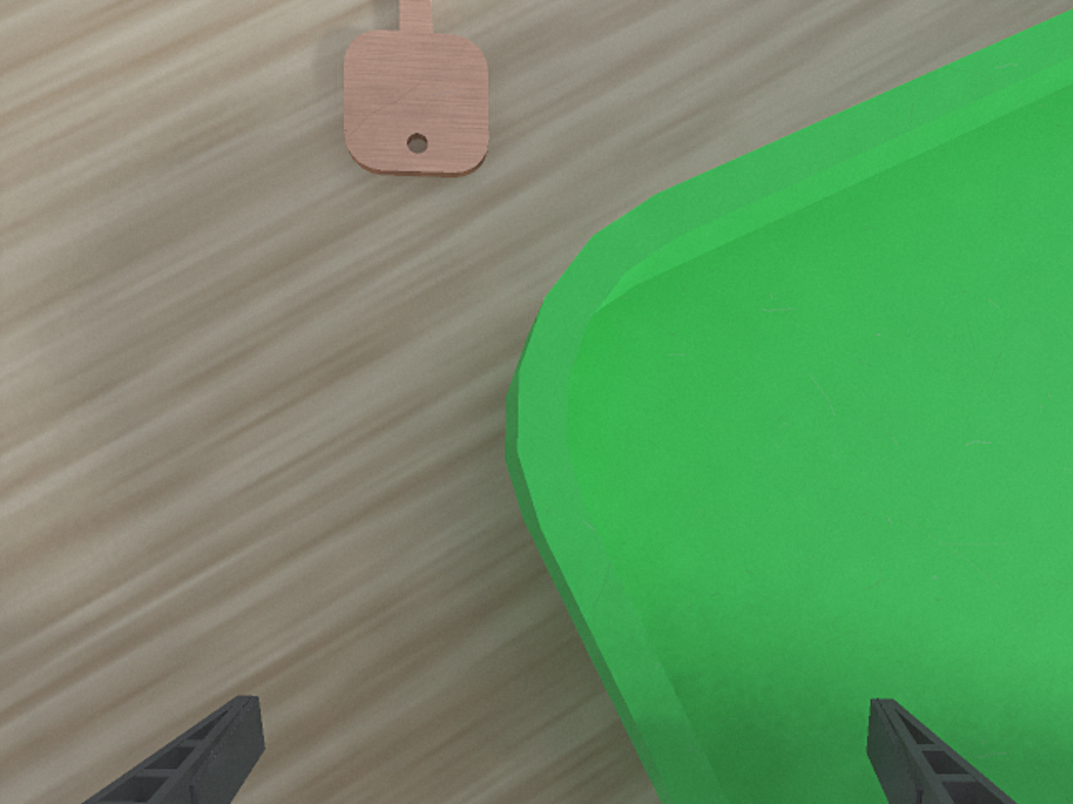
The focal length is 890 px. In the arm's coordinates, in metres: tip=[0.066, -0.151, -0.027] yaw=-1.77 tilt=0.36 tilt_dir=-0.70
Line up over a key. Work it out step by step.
Key: at (416, 98)
Spot straight below the gripper: (552, 699)
Gap right in the image ≈ -0.026 m
Gap up in the image ≈ 0.116 m
Image right, in the arm's axes = (cos(yaw), sin(yaw)) = (cos(-1.77), sin(-1.77)) = (-0.198, -0.980)
Image up, in the arm's axes = (-sin(yaw), cos(yaw)) = (0.980, -0.198)
Move = gap right * image right + gap up * image up = -0.026 * (-0.198, -0.980) + 0.116 * (0.980, -0.198) = (0.119, 0.003) m
Target = tip + move = (0.066, -0.151) + (0.119, 0.003) = (0.185, -0.148) m
Distance to move = sqrt(0.119^2 + 0.003^2) = 0.119 m
Lined up before the move (within 0.02 m)? 0.119 >= 0.02, so no
